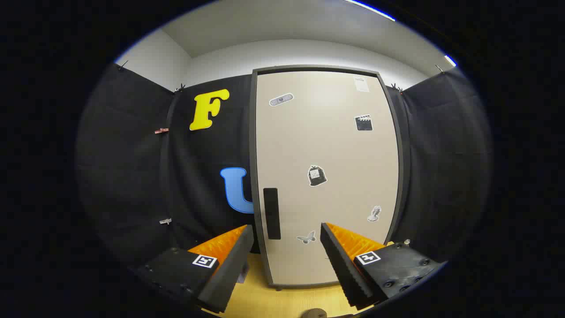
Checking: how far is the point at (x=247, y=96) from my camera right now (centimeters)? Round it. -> 71 cm
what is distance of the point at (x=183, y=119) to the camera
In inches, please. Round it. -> 27 in
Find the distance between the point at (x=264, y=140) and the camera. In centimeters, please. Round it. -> 32 cm
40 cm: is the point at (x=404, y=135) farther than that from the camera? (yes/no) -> yes
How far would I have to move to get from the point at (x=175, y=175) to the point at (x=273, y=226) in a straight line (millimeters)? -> 728 mm
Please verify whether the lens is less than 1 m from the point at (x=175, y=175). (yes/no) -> yes
